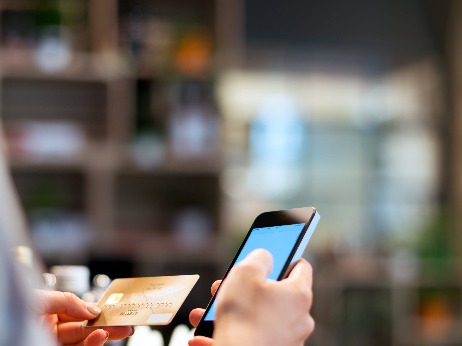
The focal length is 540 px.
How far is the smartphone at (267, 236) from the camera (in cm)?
53.2
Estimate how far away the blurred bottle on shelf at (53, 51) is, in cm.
287.7
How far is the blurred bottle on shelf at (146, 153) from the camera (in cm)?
293.9
